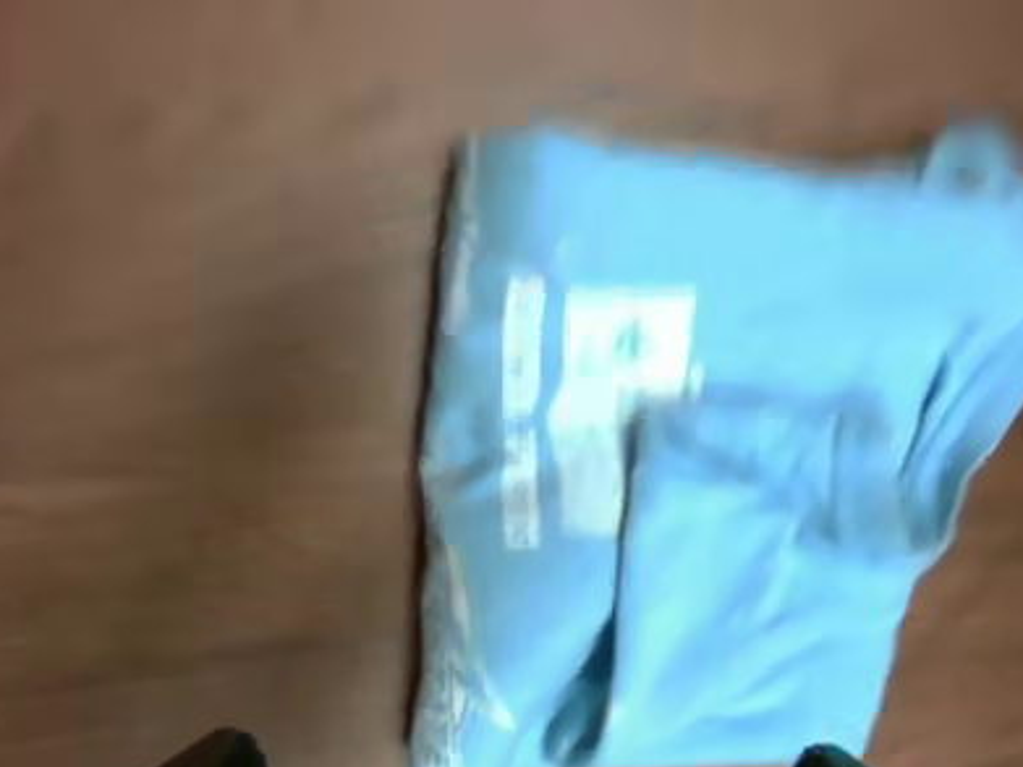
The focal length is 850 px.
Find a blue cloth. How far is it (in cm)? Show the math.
Location: (752, 341)
Endpoints: (773, 166), (773, 763)
Span in pixels = 763 - 166 = 597 px
Real span ≈ 23.2 cm
Distance = focal length · real span / span in pixels = 850 · 23.2 / 597 = 33.0 cm
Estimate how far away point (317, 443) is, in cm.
31.7
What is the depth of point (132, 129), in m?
0.292
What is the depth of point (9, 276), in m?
0.293
